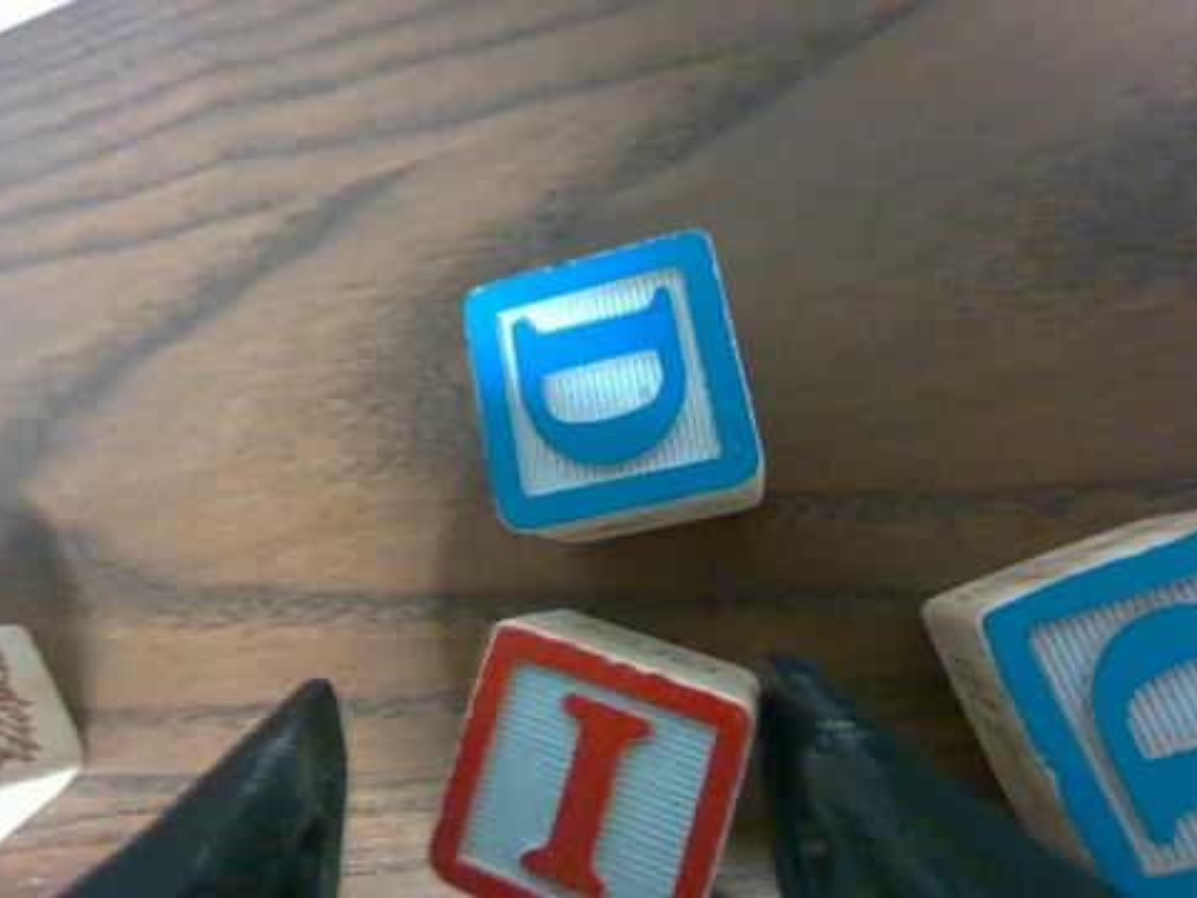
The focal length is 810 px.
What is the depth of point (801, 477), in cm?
11.4
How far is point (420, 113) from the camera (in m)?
0.141
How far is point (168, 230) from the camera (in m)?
0.152
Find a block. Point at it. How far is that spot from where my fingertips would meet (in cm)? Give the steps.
Where the fingertips would meet: pixel (526, 742), depth: about 9.5 cm
Block: pixel (604, 360), depth: about 9.2 cm
Forward = object depth - fingertip depth = 9.2 - 9.5 = -0.3 cm
Right of the fingertips: about 0.9 cm
Down from the fingertips: about -4.4 cm
Straight-line distance = sqrt(forward^2 + right^2 + down^2) = sqrt((-0.3)^2 + 0.9^2 + (-4.4)^2) = 4.5 cm
